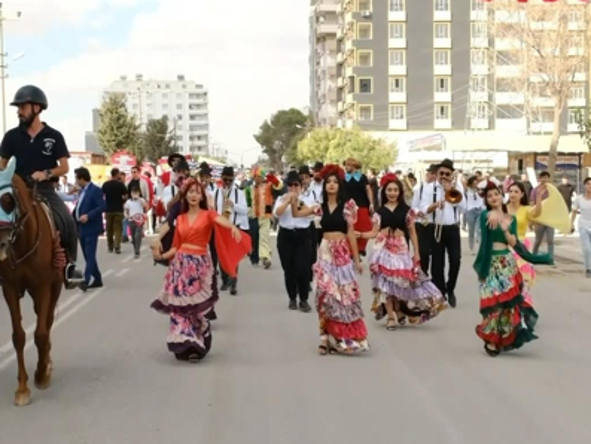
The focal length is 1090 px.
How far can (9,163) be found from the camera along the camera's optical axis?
8348 mm

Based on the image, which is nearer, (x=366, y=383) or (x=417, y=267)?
(x=366, y=383)

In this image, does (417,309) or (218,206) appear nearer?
(417,309)

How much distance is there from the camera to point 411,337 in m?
12.3

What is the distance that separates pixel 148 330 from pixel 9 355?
2282mm

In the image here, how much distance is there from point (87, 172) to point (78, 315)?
17.5ft

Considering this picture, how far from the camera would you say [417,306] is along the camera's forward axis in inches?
514

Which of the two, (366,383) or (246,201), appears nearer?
(366,383)

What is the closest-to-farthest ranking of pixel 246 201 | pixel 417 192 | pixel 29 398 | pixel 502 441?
1. pixel 502 441
2. pixel 29 398
3. pixel 417 192
4. pixel 246 201

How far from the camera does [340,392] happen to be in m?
8.87

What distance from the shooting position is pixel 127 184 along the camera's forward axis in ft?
95.5

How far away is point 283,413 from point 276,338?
4102 millimetres

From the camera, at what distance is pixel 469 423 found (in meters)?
7.69

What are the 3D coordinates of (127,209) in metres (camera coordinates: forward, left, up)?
(26.15, 4.02, 0.30)

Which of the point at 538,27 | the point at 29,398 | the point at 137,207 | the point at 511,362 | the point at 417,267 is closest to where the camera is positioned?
the point at 29,398

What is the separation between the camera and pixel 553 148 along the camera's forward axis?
186 feet

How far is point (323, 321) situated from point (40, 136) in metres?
3.44

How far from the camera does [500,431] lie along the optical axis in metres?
7.44

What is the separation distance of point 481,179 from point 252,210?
828cm

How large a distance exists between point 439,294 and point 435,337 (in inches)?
38.2

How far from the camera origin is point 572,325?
44.4 feet

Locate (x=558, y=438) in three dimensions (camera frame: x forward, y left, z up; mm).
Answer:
(7237, -1760, -1447)

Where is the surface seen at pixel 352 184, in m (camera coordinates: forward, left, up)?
(14.17, -0.74, 0.49)
